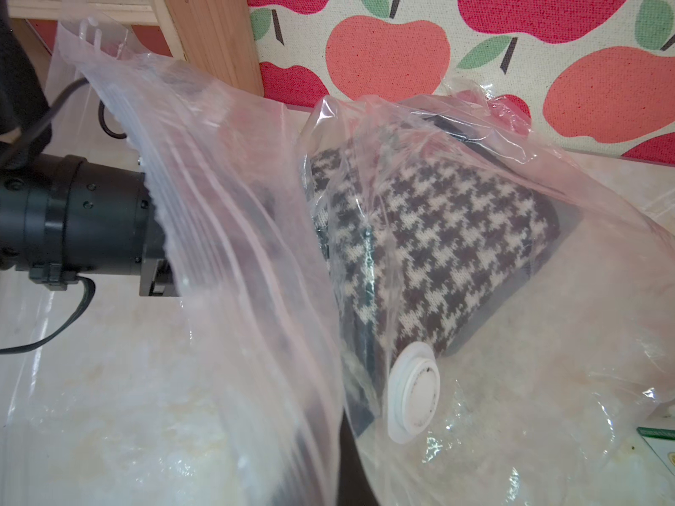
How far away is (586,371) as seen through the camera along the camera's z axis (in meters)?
0.332

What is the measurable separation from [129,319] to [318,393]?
13.41 inches

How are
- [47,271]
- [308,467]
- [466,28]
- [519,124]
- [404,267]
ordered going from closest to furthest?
[308,467]
[47,271]
[404,267]
[466,28]
[519,124]

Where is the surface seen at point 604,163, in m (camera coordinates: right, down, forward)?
(0.407, -0.129, 0.464)

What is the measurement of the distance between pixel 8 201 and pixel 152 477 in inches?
10.67

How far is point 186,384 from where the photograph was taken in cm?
29.8

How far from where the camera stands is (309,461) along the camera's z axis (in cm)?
6.7

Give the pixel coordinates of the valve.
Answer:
(415, 391)

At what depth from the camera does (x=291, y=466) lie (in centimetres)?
6.5

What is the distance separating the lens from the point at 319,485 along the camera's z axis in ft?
0.204

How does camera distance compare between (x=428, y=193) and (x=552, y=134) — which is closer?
(x=428, y=193)

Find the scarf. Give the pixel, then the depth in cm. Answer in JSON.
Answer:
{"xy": [439, 245], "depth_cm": 26.5}

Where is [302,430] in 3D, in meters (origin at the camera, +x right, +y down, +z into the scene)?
(-0.009, 0.043, 0.074)

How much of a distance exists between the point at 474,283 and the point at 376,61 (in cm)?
35.7

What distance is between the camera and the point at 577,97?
44.2 centimetres

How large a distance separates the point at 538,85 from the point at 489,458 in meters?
0.467

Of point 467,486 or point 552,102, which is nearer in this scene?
point 467,486

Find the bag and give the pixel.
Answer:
[596,280]

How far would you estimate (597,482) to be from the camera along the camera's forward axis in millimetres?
291

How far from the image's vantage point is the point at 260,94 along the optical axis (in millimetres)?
476
